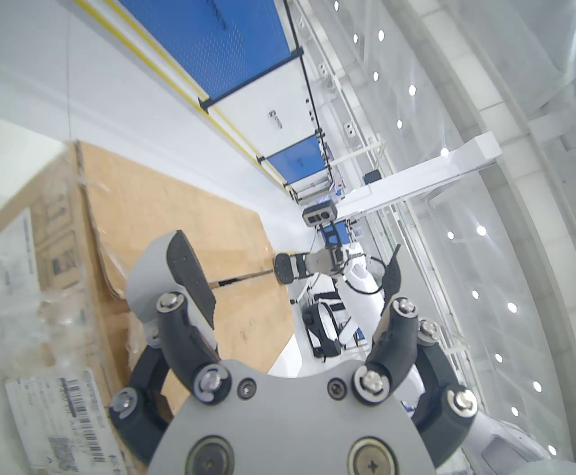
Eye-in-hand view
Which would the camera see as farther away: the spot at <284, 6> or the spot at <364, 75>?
the spot at <364, 75>
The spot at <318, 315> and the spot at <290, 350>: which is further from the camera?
the spot at <318, 315>
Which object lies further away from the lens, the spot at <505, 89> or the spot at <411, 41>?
the spot at <411, 41>
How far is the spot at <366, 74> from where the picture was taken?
8.8 meters
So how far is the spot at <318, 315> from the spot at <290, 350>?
2.2 meters
